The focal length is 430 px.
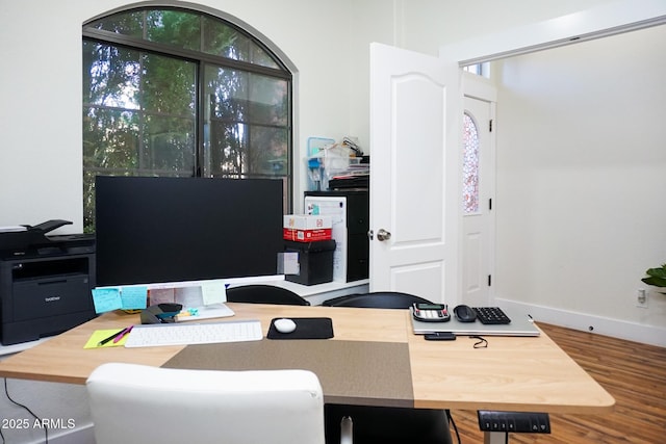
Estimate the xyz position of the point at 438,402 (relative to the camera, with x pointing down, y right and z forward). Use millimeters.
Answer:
(413, 241, 982)

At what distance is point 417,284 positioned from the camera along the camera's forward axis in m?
2.96

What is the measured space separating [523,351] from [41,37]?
8.40 ft

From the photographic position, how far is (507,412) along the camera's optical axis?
3.22 ft

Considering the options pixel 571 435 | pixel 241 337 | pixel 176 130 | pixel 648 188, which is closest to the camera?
pixel 241 337

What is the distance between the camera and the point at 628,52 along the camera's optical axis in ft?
11.5

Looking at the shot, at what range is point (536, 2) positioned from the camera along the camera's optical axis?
2664 mm

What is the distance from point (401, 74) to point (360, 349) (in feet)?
6.72

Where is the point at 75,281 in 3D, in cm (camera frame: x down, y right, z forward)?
(25, -111, 185)

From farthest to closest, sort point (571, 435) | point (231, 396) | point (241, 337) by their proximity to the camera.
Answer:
point (571, 435) > point (241, 337) > point (231, 396)

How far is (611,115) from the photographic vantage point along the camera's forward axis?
11.9 ft

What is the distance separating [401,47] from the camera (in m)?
3.38

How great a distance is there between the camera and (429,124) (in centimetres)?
295

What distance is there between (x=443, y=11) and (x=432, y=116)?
83cm

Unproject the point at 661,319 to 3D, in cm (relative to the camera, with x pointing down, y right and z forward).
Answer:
(78, 260, 341)

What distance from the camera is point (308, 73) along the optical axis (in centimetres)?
339

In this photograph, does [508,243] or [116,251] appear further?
[508,243]

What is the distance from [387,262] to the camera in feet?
9.15

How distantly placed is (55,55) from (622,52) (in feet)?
13.3

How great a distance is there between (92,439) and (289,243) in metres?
1.51

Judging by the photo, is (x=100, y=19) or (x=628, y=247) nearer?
(x=100, y=19)

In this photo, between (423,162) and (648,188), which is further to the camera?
(648,188)

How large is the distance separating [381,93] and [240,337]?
188 cm
